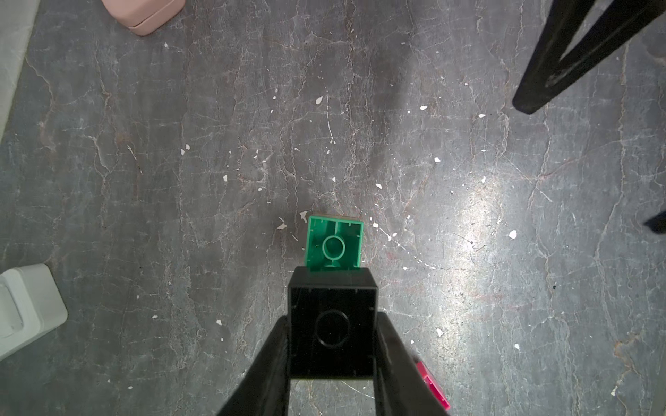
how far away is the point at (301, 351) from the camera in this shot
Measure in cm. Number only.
7.6

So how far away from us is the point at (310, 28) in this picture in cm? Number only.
24.1

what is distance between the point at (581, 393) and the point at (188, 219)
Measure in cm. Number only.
40.6

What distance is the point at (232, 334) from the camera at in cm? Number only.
23.5

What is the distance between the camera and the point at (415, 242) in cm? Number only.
22.7

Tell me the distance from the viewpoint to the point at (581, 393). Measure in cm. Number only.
21.3

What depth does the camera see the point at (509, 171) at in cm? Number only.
22.3

